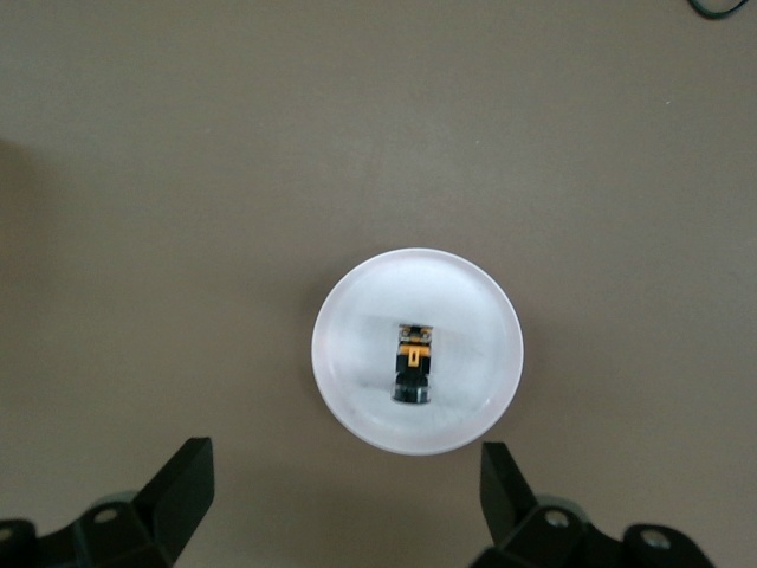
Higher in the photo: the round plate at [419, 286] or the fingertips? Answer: In the photo, the round plate at [419, 286] appears higher than the fingertips.
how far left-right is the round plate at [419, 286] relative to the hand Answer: Approximately 4.7cm to the right.
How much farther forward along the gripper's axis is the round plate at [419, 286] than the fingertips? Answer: Still 24.8cm.
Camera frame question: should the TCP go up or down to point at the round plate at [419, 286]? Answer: Go up.
